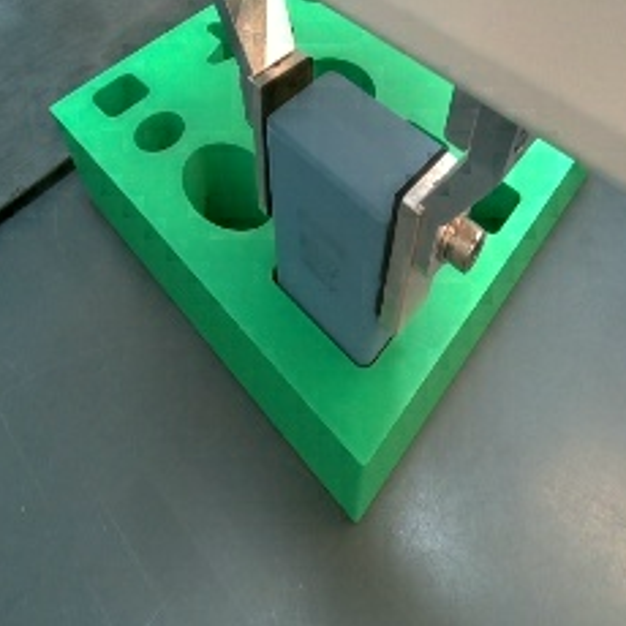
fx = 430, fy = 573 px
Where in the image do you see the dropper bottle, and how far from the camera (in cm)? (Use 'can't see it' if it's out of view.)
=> can't see it
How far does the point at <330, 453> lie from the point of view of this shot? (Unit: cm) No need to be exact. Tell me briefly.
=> It's about 16 centimetres away.
